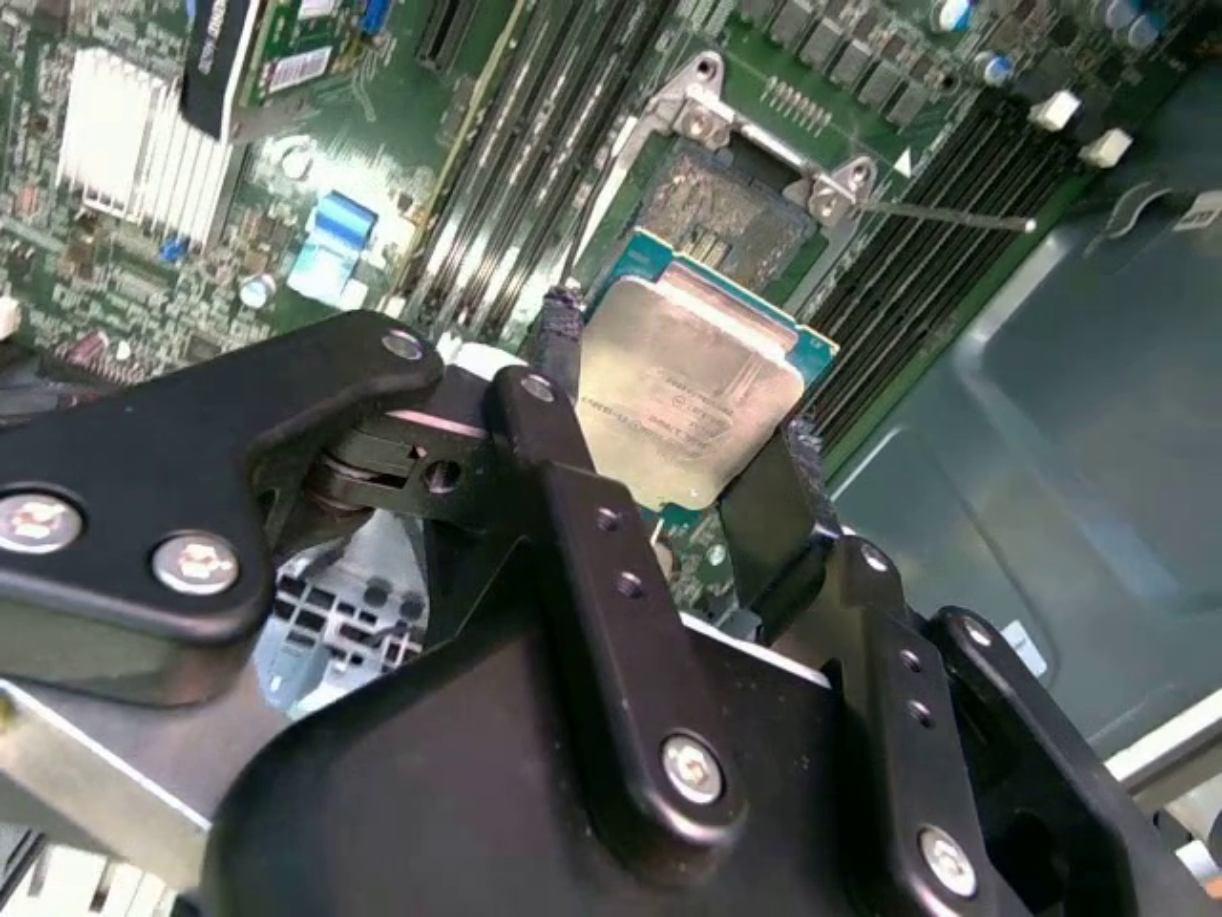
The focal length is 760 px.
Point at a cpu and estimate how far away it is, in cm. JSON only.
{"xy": [686, 394], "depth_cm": 14.3}
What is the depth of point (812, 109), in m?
0.22
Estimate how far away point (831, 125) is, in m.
0.22
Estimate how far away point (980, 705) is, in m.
0.10
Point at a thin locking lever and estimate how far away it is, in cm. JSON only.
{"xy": [955, 218], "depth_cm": 23.2}
